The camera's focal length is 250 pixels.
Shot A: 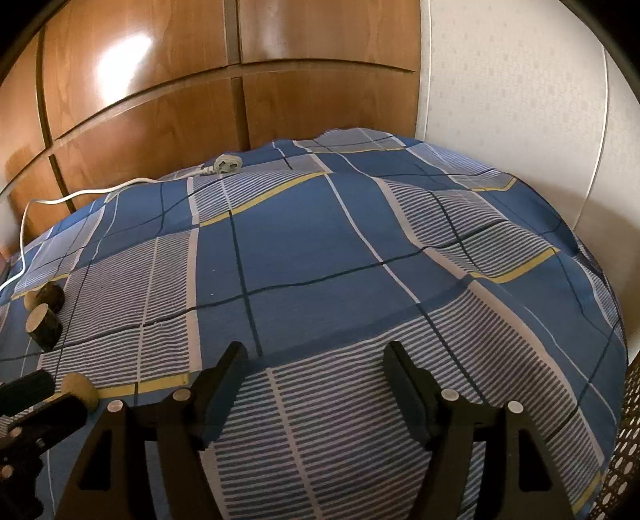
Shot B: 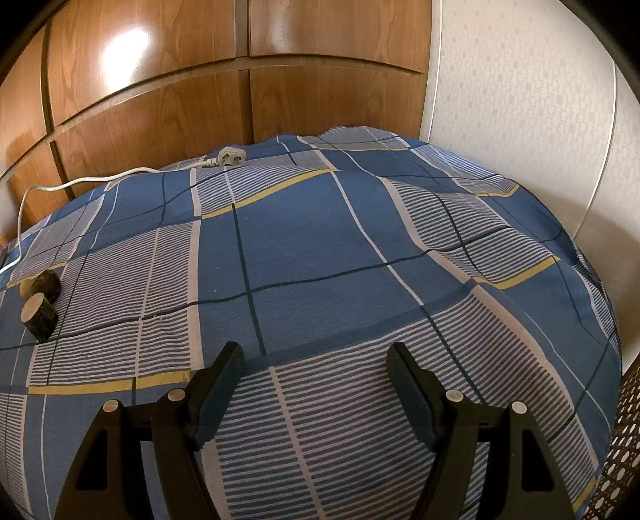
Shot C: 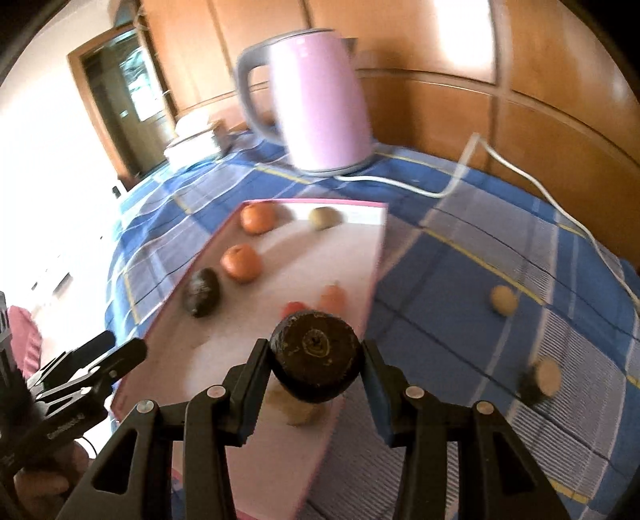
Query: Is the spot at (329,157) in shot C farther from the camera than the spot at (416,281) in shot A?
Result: yes
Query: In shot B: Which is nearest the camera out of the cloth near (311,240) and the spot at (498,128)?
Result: cloth near (311,240)
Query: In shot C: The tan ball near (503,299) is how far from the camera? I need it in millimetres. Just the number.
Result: 170
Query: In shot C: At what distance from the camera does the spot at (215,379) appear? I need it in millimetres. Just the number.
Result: 185
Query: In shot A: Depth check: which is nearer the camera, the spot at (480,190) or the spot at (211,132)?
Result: spot at (480,190)
